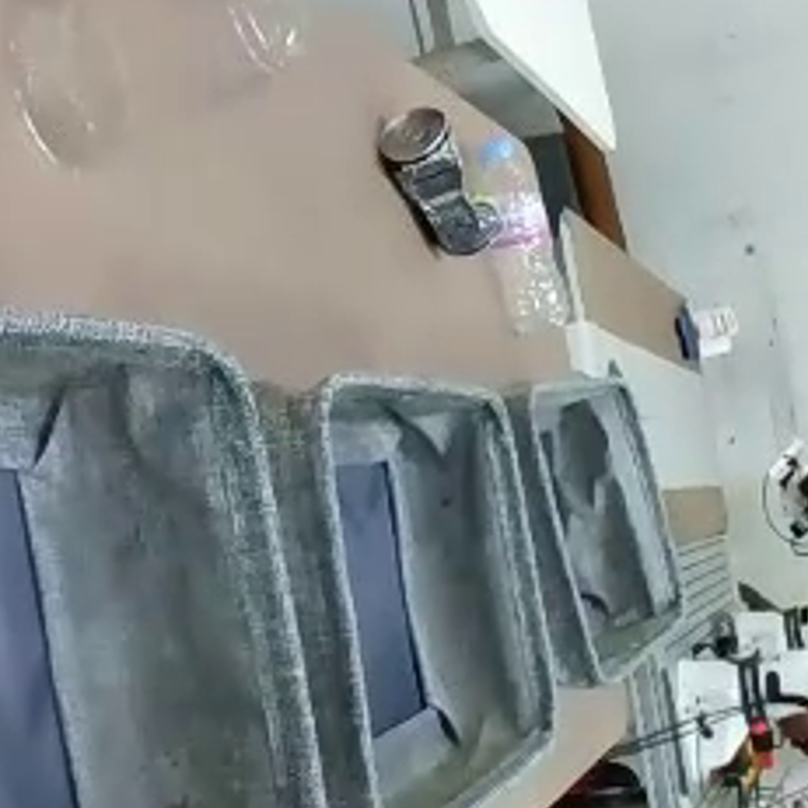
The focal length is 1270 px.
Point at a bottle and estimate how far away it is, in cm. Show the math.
Position in the image: (543, 295)
Endpoints: (488, 141), (547, 328)
Span in the image = sqrt((547 - 488)^2 + (328 - 141)^2) = 196 px
Physical span: about 17.5 cm
Depth = focal length * physical span / span in the image = 1270 * 17.5 / 196 = 113.4 cm
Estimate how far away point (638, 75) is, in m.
3.93
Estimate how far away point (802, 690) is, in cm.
232.3
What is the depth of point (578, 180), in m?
3.71
